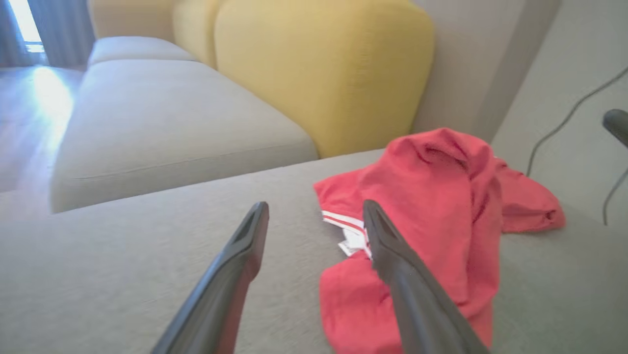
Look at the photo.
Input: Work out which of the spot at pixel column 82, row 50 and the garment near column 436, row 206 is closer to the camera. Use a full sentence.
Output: From the camera's viewpoint, the closer of the spot at pixel column 82, row 50 and the garment near column 436, row 206 is the garment near column 436, row 206.
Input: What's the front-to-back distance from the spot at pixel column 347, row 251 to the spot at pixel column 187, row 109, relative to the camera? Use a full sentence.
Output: The spot at pixel column 187, row 109 sits deeper in the scene than the spot at pixel column 347, row 251, by 369 millimetres.
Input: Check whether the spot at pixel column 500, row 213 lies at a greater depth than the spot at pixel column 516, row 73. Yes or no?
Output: No
